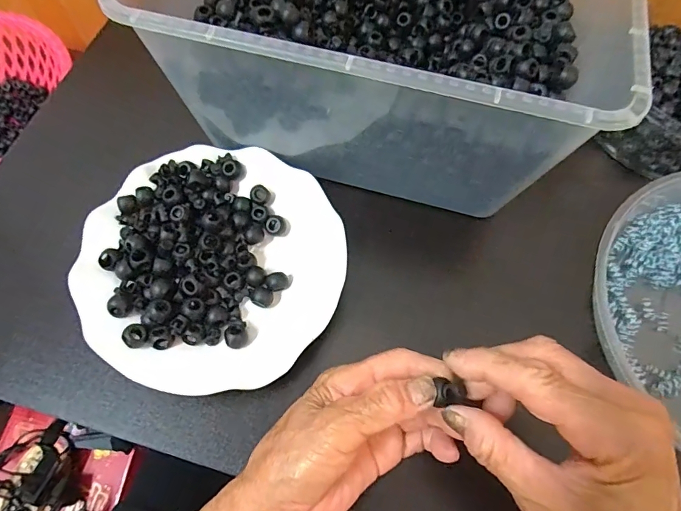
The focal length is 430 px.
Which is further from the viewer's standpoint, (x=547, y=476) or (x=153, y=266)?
(x=153, y=266)

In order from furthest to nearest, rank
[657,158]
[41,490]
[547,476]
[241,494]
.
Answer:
[41,490] → [657,158] → [241,494] → [547,476]

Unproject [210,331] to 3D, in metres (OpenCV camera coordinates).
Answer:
(-0.087, 0.051, 0.286)

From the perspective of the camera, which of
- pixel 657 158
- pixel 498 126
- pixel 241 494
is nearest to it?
pixel 241 494

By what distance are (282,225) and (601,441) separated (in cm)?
23.2

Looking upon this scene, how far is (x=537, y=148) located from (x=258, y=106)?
0.176m

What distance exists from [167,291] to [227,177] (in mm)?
101

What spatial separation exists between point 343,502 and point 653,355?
232 millimetres

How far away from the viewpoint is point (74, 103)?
387 mm

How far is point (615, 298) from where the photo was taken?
1.025ft

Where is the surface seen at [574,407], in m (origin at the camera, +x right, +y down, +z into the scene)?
(0.099, 0.064, 0.184)

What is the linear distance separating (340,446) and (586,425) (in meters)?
0.110

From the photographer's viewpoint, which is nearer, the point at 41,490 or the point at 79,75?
the point at 79,75

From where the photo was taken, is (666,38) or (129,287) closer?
(129,287)

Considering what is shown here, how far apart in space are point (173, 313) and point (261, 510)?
0.426ft

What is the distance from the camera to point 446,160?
28.4cm

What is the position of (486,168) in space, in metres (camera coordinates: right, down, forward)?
(0.094, -0.056, 0.281)

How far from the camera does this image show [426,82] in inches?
8.50

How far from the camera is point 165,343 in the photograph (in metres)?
0.281

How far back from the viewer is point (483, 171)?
0.284m

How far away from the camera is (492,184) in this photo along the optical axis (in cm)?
29.3

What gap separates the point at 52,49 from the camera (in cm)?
58.3

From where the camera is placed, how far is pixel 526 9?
32.8cm
